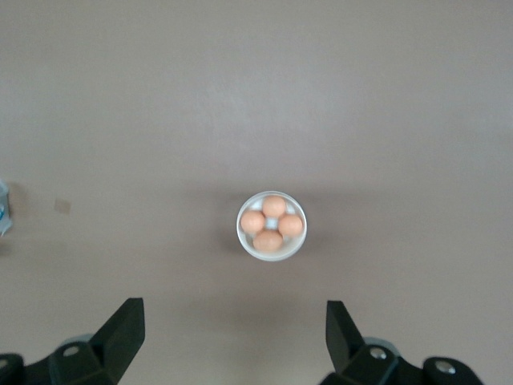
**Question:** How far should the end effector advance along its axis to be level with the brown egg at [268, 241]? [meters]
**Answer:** About 0.37m.

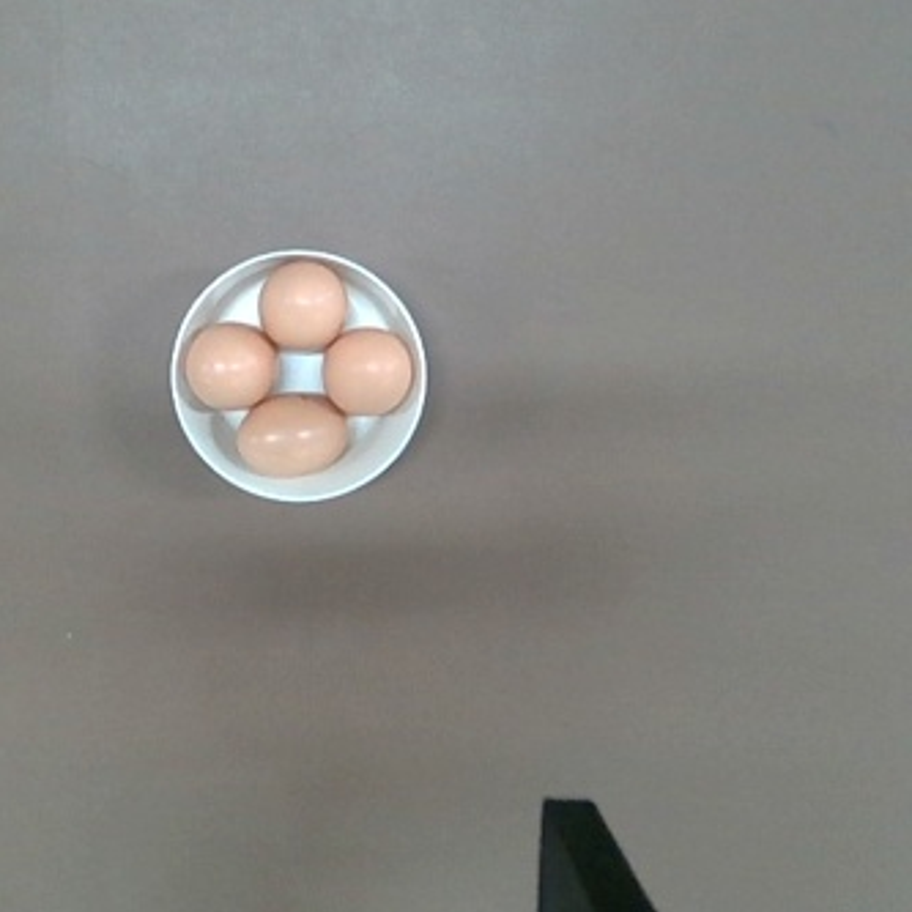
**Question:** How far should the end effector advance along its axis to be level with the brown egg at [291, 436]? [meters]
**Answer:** About 0.35m.

